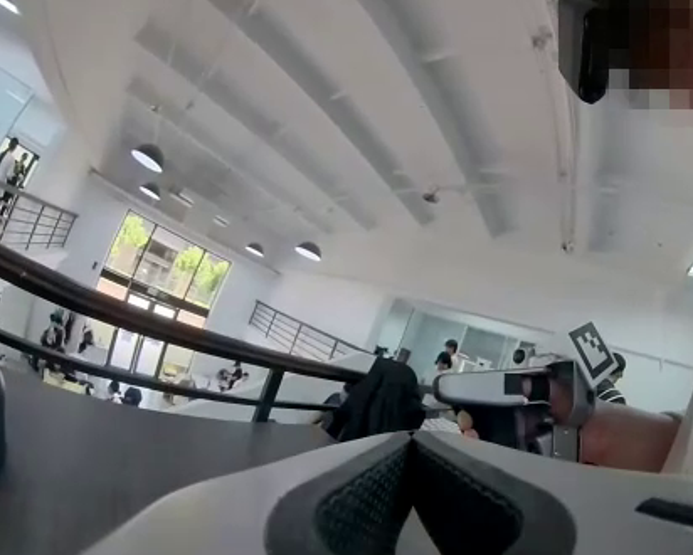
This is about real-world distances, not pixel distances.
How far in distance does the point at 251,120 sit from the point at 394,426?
454.1cm

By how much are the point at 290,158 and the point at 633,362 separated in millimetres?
5987

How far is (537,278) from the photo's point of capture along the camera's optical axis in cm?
311.8

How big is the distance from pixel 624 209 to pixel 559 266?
1.329m

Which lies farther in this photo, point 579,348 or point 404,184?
point 404,184

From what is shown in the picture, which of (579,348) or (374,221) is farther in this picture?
(374,221)

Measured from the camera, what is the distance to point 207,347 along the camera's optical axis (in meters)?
0.843

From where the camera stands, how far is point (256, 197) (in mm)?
5818

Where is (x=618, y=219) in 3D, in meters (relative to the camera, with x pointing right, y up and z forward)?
(3.186, 0.842, 1.965)

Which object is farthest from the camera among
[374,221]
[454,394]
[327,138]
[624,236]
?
[374,221]

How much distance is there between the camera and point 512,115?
2.017 meters

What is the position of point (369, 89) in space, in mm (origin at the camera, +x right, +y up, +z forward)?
(156, 2191, 2683)

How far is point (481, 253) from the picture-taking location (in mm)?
3869

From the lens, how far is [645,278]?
78.84 inches

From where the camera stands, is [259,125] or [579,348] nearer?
[579,348]

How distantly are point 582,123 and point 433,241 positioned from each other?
10.460 ft

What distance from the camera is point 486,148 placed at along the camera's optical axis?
255.3 cm

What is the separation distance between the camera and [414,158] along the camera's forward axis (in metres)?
3.277

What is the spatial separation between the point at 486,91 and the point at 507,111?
0.958 feet

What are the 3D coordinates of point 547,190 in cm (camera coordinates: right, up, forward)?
(236.8, 115.5, 243.2)

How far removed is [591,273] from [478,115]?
2725 millimetres

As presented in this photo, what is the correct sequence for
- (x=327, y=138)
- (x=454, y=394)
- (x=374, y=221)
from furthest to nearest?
(x=374, y=221), (x=327, y=138), (x=454, y=394)

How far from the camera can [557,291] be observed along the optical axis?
2846 millimetres
